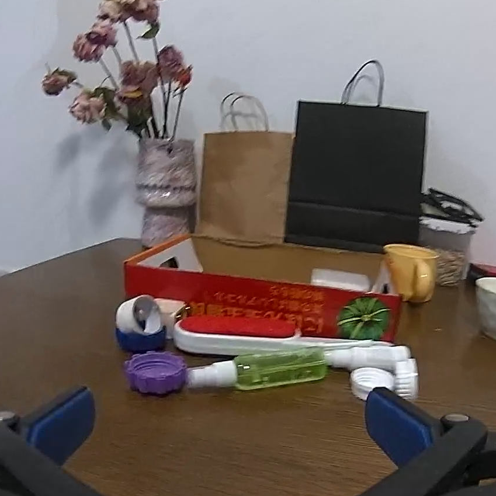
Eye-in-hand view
Prompt: Which side of the green bottle at column 265, row 368, right or left in the camera view, faces away from the yellow mug at column 411, row 266? Format: JSON
Response: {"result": "left"}

Prompt: Should someone behind the camera, looking the same way, grab the purple cap at column 151, row 371 with their left or right hand to avoid reaching across their body? Format: JSON
Response: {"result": "left"}

Prompt: Someone meant to say 'the left one' of the yellow mug at column 411, row 266 and the red brush at column 197, row 324, as the camera sees them, but said 'the right one' by mistake. Which did they intend, the red brush at column 197, row 324 or the yellow mug at column 411, row 266? Format: JSON
Response: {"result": "the red brush"}

